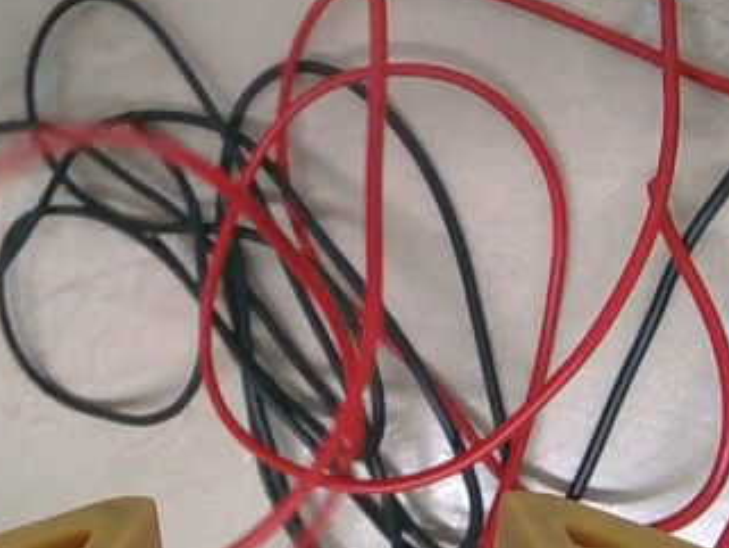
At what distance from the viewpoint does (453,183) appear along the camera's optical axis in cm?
21.9

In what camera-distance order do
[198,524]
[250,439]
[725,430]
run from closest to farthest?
[725,430] < [250,439] < [198,524]

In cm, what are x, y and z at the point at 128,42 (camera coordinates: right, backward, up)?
(-6.9, -25.5, 6.8)

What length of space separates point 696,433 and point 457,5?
112mm

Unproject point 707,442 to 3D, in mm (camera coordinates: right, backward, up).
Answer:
(75, -203, -37)

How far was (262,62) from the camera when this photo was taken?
0.778 ft

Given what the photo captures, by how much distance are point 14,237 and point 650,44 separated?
7.59 inches

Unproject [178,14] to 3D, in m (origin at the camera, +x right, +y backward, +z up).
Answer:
(-0.053, -0.247, 0.073)

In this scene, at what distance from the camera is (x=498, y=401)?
0.720 ft

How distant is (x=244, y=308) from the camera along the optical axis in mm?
243

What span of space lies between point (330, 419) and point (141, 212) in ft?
0.269

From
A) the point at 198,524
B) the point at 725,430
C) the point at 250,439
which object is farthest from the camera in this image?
the point at 198,524

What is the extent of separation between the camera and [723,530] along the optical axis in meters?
0.203

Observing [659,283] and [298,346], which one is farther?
[298,346]

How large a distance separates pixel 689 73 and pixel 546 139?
3.4 centimetres

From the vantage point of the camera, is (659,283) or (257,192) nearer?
(659,283)

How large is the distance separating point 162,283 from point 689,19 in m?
0.157

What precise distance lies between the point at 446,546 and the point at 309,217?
0.297 ft

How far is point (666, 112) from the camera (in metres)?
0.193

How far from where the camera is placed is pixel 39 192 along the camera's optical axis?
276 millimetres

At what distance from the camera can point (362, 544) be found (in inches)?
9.56

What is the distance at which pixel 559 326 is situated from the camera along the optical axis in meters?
0.213
